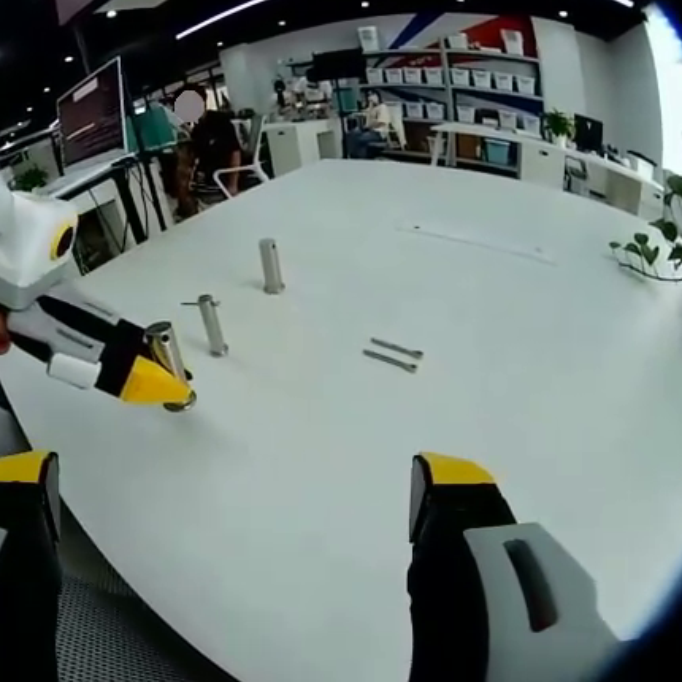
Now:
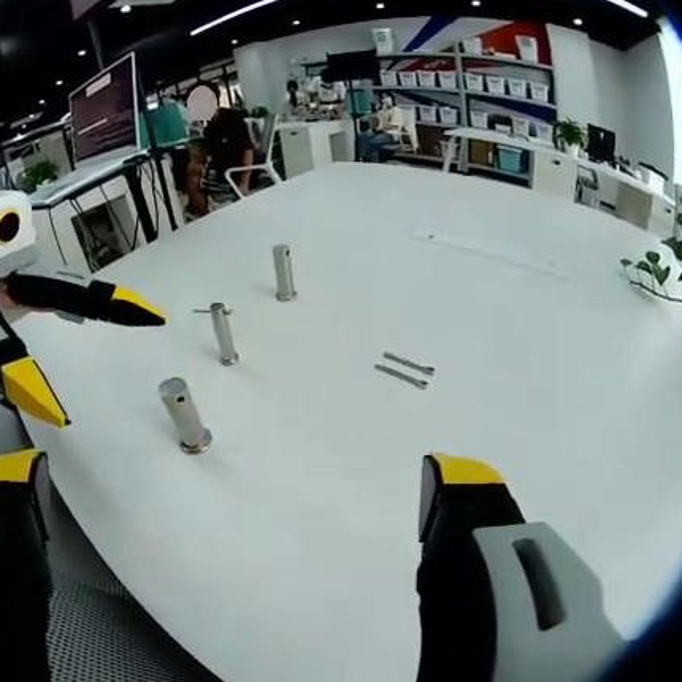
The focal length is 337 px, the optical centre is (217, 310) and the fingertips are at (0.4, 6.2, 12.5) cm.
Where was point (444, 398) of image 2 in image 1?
[432, 382]
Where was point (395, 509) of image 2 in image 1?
[385, 499]
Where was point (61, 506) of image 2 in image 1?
[62, 506]
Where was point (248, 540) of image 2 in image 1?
[243, 528]
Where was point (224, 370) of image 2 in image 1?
[214, 361]
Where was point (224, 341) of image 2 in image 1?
[213, 333]
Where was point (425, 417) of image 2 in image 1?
[414, 401]
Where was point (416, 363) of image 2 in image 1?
[403, 347]
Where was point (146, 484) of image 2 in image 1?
[143, 478]
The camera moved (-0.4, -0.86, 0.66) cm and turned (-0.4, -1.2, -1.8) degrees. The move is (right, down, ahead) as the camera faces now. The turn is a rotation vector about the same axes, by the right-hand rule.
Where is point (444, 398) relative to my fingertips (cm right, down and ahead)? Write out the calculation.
In image 1: (432, 382)
Lens distortion: too large to triangulate
Depth ≈ 22.2 cm
Right of the camera ≈ 18.5 cm
Down from the camera ≈ 7.2 cm
From the fingertips = (right, down, depth) − fingertips = (18.5, 7.2, 22.2) − (0.4, 6.2, 12.5) = (18.1, 1.0, 9.7) cm
Between the fingers? no
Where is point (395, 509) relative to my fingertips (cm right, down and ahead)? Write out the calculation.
In image 1: (385, 499)
Lens distortion: too large to triangulate
Depth ≈ 16.4 cm
Right of the camera ≈ 11.3 cm
Down from the camera ≈ 12.7 cm
From the fingertips = (right, down, depth) − fingertips = (11.3, 12.7, 16.4) − (0.4, 6.2, 12.5) = (10.9, 6.5, 3.9) cm
Between the fingers? no
